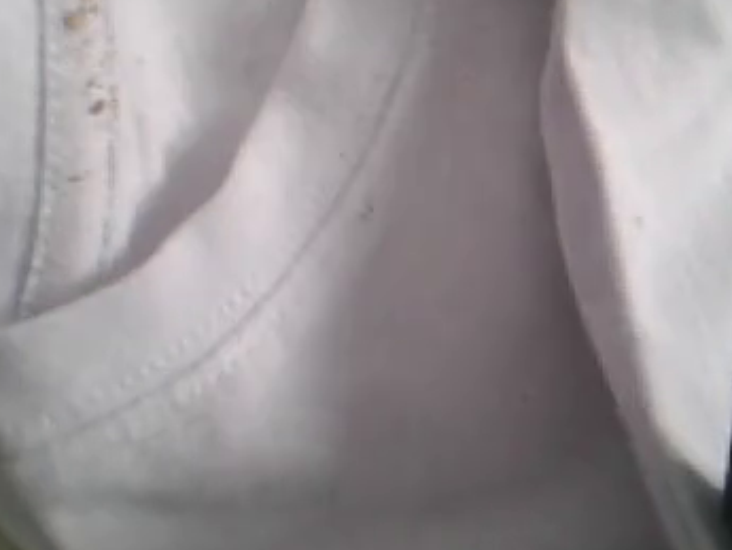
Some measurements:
**Question:** Depth of the ribbed collar at <194, 334> from the viewer?
[a] 6.6 cm
[b] 3.7 cm
[c] 2.0 cm
[d] 11.8 cm
**Answer:** [d] 11.8 cm

**Question:** Say which is more distant from the camera: the spot at <438, 336> or the spot at <26, 415>.
[a] the spot at <26, 415>
[b] the spot at <438, 336>
**Answer:** [b] the spot at <438, 336>

**Question:** How far from the camera would you say the spot at <43, 221> is?
[a] 21.5 cm
[b] 11.0 cm
**Answer:** [b] 11.0 cm

**Question:** At what distance from the camera does the spot at <81, 315> appear?
[a] 36.2 cm
[b] 20.0 cm
[c] 6.1 cm
[d] 11.1 cm
**Answer:** [d] 11.1 cm

**Question:** The spot at <431, 115>: more than 23 cm from the lens or not?
[a] No
[b] Yes
**Answer:** [a] No

